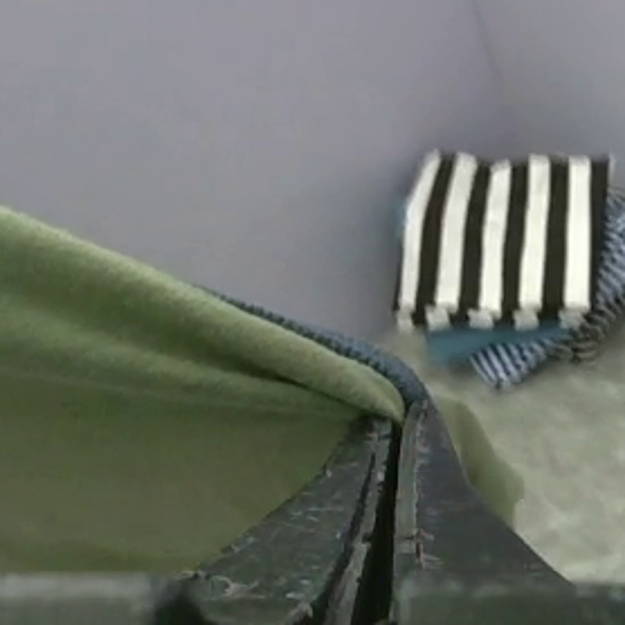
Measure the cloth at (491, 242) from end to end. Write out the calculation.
Physical span ≈ 17.5 cm
Edge pixels: (402, 240), (600, 246)
Span in pixels = √((600 − 402)² + (246 − 240)²) = 198 px
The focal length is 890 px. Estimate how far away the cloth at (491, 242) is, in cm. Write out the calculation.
Depth = focal length × physical span ÷ span in pixels = 890 × 17.5 ÷ 198 = 78.7 cm
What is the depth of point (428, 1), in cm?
84.5
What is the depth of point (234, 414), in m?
0.154
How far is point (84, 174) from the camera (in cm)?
68.9
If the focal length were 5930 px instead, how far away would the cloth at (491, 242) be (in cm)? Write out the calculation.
Depth = focal length × physical span ÷ span in pixels = 5930 × 17.5 ÷ 198 = 524.1 cm
